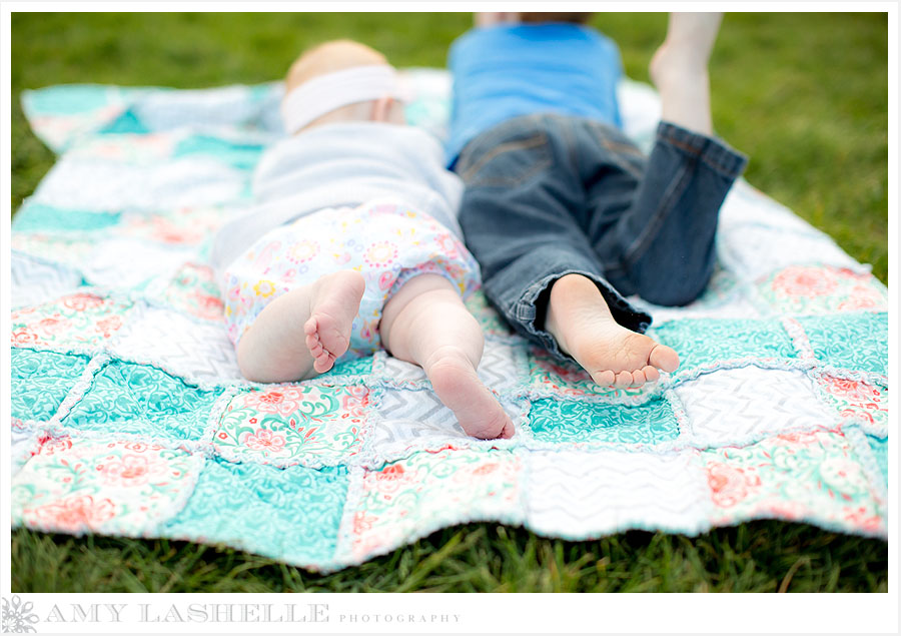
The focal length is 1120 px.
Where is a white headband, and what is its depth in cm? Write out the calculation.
Position in the image: (337, 93)
Edges: (281, 111), (396, 74)
Size in the image = sqrt((396 - 281)**2 + (111 - 74)**2) = 121 px
True size ~ 13.0 cm
Distance = focal length * true size / size in the image = 1120 * 13.0 / 121 = 120.3 cm
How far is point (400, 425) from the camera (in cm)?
88.0
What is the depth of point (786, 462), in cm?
80.4
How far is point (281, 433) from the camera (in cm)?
87.3
